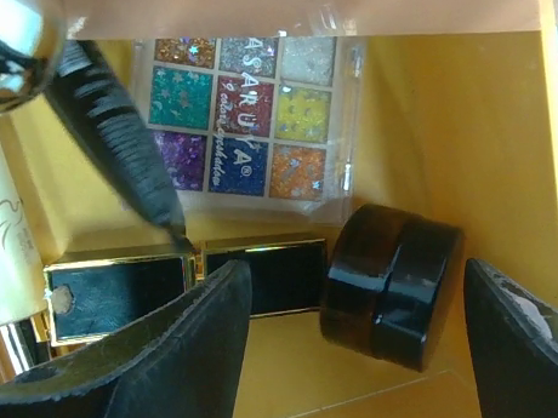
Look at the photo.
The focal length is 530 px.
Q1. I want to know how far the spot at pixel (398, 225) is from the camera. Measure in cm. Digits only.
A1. 15.5

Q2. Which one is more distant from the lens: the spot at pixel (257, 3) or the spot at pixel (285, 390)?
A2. spot at pixel (285, 390)

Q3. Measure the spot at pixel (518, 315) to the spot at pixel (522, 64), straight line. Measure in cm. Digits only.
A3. 6.4

